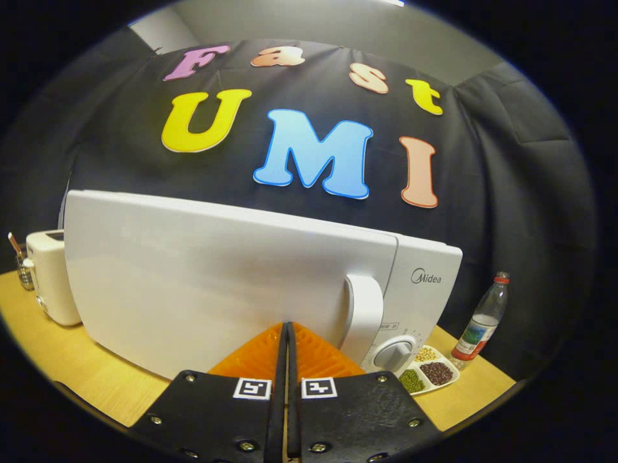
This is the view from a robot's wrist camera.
(1) Depth-wise, which is further back, the point at (444, 362) or the dial at (393, 354)?
Solution: The point at (444, 362).
(2) Can you see a divided dish? Answer yes or no.
Solution: Yes.
(3) How far does the camera sit from the microwave at (259, 283)? Roughly is fine.
Solution: 13 cm.
